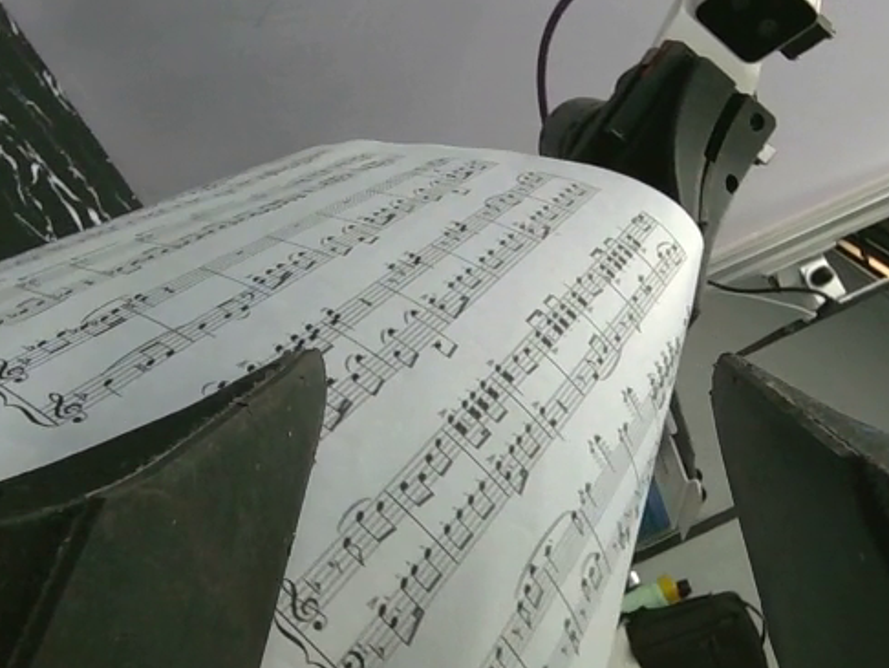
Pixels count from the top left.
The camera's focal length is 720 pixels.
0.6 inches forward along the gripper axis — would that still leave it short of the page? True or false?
true
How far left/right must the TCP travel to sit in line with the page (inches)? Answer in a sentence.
It comes to 0.3 inches left.
